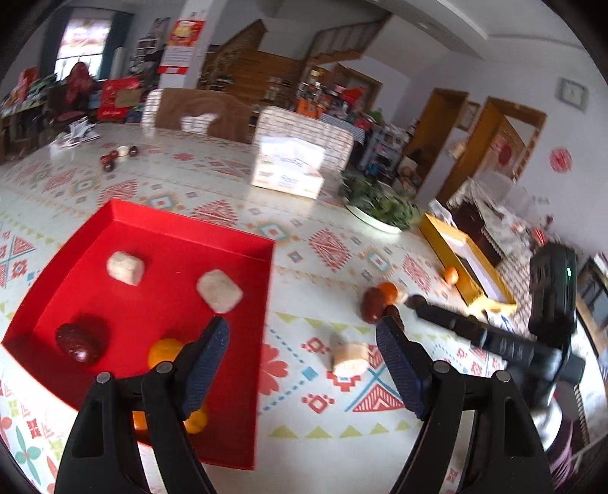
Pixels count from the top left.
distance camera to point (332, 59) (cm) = 341.4
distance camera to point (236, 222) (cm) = 33.8
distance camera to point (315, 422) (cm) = 16.4
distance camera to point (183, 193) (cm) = 34.6
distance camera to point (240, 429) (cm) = 13.7
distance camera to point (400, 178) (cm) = 341.4
